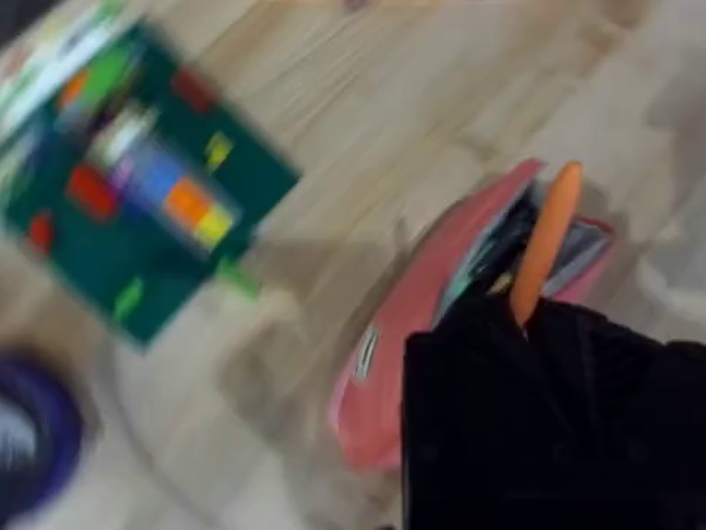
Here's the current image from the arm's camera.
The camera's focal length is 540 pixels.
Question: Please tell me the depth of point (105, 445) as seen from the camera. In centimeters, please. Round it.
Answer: 37 centimeters

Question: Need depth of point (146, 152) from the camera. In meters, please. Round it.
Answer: 0.33 meters

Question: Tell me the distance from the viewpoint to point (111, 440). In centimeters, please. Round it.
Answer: 37 centimeters

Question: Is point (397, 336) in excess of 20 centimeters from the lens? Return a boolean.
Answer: true

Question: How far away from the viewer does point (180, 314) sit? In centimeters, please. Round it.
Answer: 39 centimeters

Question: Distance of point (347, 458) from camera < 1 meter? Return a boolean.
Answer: true

